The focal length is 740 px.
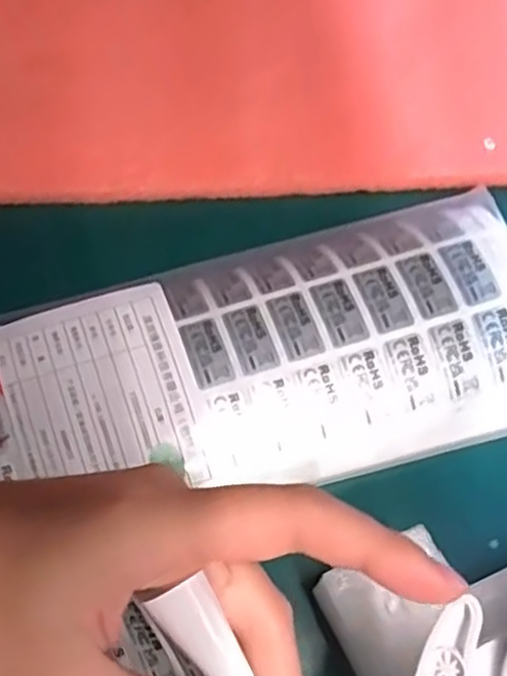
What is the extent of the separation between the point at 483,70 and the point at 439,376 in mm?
171

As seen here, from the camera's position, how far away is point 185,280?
0.342m

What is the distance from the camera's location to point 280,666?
18.2 cm

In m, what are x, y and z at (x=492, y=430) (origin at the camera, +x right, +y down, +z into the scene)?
(0.100, 0.042, 0.323)

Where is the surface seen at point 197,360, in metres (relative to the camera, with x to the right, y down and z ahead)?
(-0.024, 0.012, 0.308)

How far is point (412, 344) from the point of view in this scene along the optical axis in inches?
12.40

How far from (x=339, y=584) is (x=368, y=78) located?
0.256m

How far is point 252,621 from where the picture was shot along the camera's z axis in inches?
7.20

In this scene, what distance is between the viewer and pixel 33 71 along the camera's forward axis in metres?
0.411

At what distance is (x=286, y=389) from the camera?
30.4 centimetres

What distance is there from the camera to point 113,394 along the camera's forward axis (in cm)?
29.9

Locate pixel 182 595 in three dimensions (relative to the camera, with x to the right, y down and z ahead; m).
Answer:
(-0.017, 0.064, 0.173)

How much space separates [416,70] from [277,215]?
0.326 ft

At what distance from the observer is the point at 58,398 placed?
11.60 inches

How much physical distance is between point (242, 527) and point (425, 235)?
21.3 centimetres

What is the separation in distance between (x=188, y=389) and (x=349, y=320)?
7.2 cm

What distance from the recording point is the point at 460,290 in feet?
1.075

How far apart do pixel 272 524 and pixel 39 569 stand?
0.059 meters
